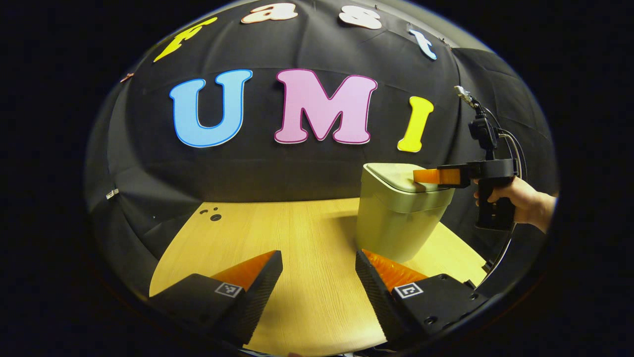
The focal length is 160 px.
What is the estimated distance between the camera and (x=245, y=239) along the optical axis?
1.516ft

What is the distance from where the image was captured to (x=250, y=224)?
0.539 meters

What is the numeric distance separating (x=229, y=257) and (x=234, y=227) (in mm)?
158

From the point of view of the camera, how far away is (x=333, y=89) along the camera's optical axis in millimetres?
449

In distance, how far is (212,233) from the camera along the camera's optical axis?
1.505ft

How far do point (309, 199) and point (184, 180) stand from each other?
0.566 m

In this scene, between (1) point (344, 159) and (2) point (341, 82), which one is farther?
(1) point (344, 159)

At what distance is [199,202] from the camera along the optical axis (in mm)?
608

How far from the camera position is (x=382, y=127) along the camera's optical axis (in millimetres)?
550

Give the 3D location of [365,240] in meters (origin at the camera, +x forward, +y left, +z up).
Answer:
(0.402, -0.135, -0.181)

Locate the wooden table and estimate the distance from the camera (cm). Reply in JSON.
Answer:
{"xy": [297, 233], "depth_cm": 51.6}

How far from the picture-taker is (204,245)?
0.395m

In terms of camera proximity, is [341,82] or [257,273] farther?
[341,82]

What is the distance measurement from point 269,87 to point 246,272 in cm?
53.4

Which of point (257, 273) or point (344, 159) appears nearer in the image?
point (257, 273)

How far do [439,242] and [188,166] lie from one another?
101.8 cm

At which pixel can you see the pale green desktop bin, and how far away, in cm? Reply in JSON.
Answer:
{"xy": [396, 218], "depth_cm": 28.6}

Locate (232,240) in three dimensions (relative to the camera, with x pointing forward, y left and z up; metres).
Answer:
(0.446, 0.284, -0.220)

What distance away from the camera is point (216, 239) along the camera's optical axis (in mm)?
438
